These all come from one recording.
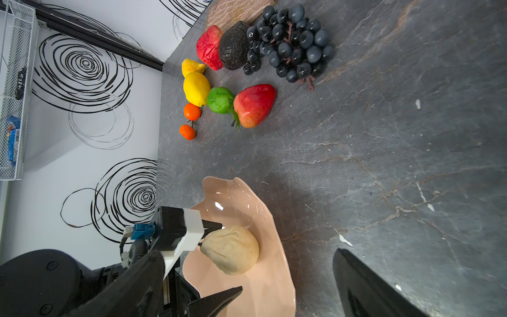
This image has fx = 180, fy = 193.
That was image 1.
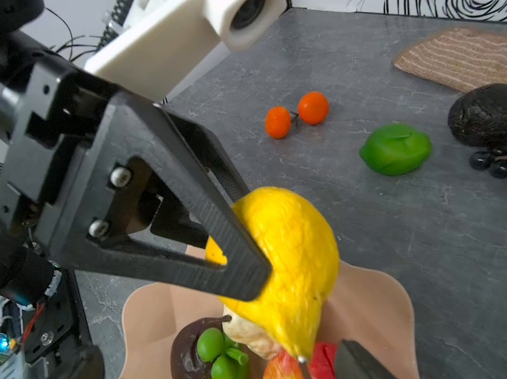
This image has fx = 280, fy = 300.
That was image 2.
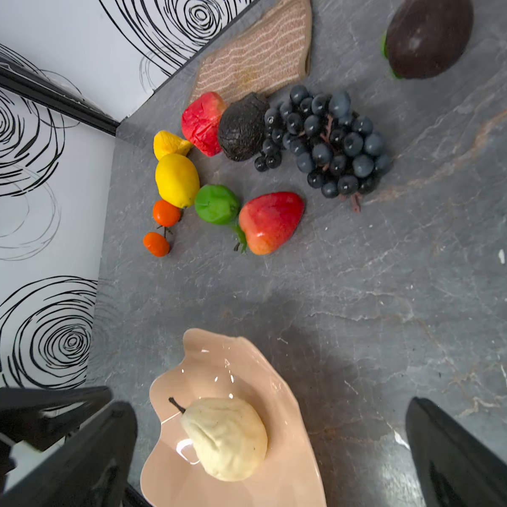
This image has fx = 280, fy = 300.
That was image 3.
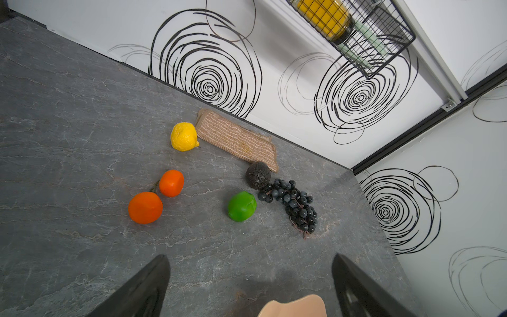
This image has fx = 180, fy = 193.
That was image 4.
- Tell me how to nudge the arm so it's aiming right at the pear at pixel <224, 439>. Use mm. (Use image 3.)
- About 40 millimetres left and 174 millimetres down.
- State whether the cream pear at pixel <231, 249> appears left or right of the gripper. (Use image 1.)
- Looks like left.
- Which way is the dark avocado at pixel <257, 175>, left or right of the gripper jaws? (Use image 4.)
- right
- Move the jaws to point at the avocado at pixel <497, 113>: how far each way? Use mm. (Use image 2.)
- I'd say 279 millimetres right and 29 millimetres up.
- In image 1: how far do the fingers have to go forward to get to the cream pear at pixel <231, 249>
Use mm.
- Something like 110 millimetres.
